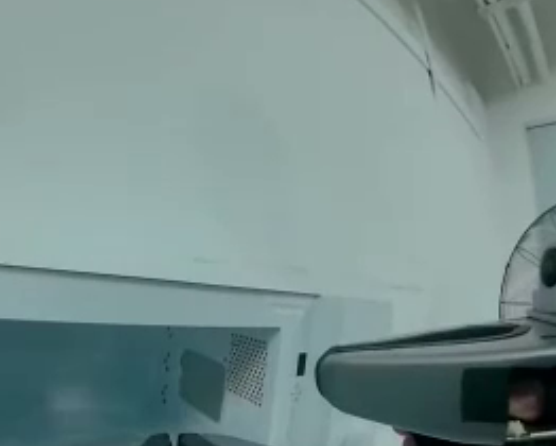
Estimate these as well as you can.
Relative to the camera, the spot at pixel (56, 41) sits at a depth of 432 mm.
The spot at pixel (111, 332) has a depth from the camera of 394 mm.
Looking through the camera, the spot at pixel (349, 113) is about 978 mm away.
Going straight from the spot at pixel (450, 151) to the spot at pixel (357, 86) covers 808 mm.
